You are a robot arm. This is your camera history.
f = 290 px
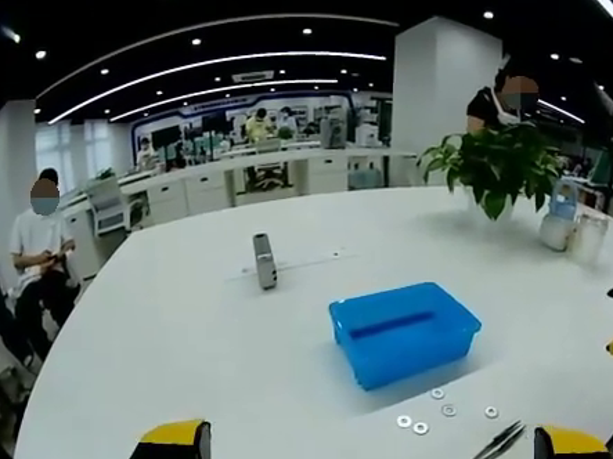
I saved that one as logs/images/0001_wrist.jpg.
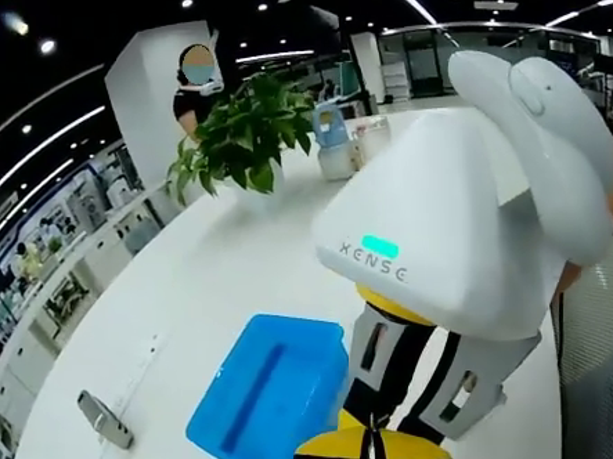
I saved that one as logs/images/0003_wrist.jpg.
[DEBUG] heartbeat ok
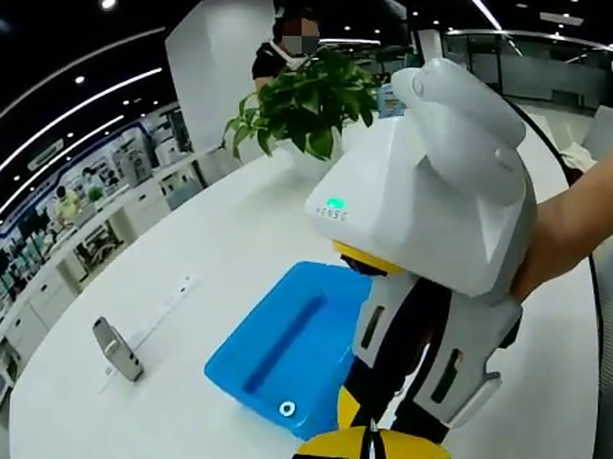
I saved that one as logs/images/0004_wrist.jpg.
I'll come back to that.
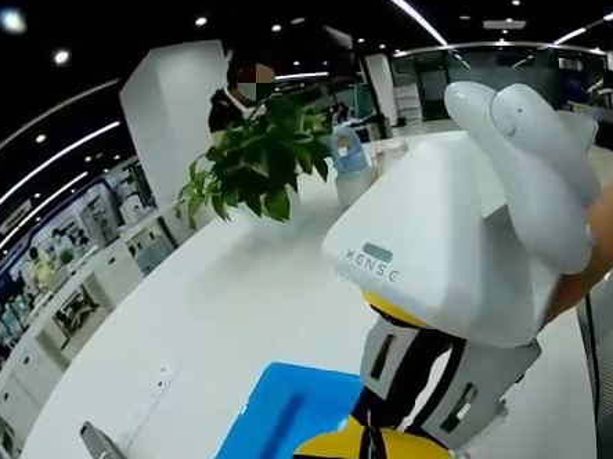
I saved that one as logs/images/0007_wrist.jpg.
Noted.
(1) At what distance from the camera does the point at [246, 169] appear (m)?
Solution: 0.60 meters
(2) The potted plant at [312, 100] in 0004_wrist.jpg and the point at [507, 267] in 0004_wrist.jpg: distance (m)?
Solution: 0.58 meters
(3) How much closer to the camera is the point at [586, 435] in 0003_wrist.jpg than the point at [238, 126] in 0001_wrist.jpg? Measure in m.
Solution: 4.96 meters
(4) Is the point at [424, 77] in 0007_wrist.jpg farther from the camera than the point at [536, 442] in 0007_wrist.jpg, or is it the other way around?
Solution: The point at [424, 77] in 0007_wrist.jpg
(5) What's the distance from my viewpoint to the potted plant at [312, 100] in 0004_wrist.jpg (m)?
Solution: 0.58 meters
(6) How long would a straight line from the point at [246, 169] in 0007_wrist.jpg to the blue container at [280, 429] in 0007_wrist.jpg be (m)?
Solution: 0.49 meters
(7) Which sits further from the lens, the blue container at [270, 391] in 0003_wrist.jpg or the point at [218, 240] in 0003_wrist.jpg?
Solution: The point at [218, 240] in 0003_wrist.jpg
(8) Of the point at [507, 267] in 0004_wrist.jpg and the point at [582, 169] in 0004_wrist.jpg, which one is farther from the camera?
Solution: The point at [582, 169] in 0004_wrist.jpg
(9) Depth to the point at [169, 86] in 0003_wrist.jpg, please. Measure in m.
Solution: 2.45 meters
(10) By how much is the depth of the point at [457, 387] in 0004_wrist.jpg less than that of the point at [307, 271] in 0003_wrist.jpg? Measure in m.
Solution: 0.37 meters
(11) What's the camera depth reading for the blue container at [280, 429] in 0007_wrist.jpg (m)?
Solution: 0.26 meters
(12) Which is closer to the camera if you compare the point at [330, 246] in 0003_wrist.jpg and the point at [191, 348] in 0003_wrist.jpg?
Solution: The point at [330, 246] in 0003_wrist.jpg
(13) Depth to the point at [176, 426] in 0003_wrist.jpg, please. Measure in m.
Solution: 0.30 meters
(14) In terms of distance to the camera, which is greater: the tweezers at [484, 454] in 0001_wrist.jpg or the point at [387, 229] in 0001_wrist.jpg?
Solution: The point at [387, 229] in 0001_wrist.jpg
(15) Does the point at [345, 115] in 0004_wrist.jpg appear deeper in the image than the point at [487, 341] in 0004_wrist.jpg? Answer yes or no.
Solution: Yes
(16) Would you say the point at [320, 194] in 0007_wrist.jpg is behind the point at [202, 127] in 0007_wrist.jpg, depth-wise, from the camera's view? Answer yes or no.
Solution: No
